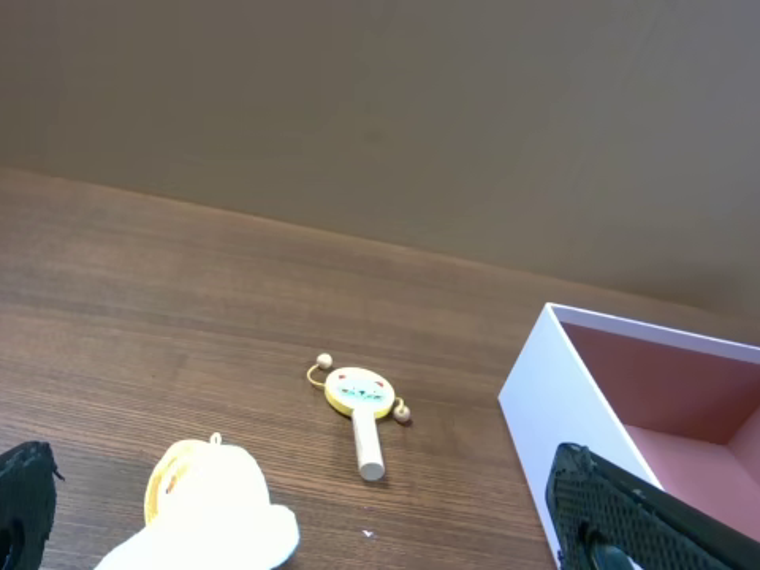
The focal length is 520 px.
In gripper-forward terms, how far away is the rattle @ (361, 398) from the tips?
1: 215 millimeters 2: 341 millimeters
1
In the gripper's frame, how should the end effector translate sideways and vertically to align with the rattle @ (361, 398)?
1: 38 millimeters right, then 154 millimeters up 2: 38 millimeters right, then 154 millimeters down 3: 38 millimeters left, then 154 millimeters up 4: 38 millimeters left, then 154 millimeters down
2
